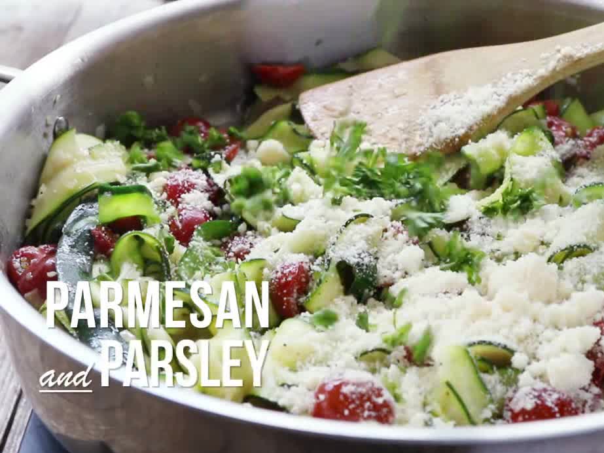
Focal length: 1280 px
The red tomato piece seen at [353, 401] sits 16 in from the camera.
From the viewpoint of this photo, the green zucchini skin seen at [80, 270] is 19 in away.
Seen from the camera, the parsley leaf seen at [383, 176] lies at a depth of 20 in.
Along the optical axis, point [307, 177] is offset behind point [492, 393] by 4 in.
Along the camera's viewing axis, point [470, 8] is 25 in out.
From the look of it, point [222, 368] is 17 in from the camera.
